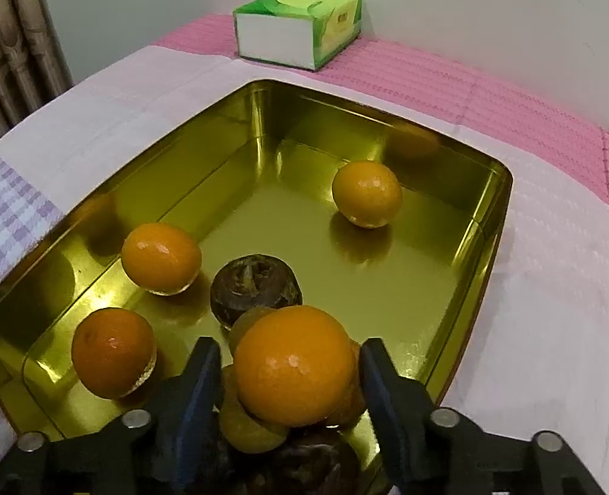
[request] Do you think the cloth at pixel [592, 302] or point [510, 86] is closer to the camera?
[reply] The cloth at pixel [592, 302].
[request] From this vantage point, how far off is point [404, 106]?
[reply] Around 12.0 inches.
[request] Which is nearest the camera out of point [526, 430] and point [378, 489]?
[reply] Point [378, 489].
[request] What is the depth value of point [591, 362]?
[reply] Around 6.1 inches.
[request] Depth ordering question: point [564, 186] in front of point [530, 322] relative to the camera?
[reply] No.
[request] Can you measure the cloth at pixel [592, 302] to point [404, 106]?
[reply] Around 8.7 inches.
[request] What is the distance between point [591, 362] and point [510, 86], measured point to point?
[reply] Around 12.4 inches.
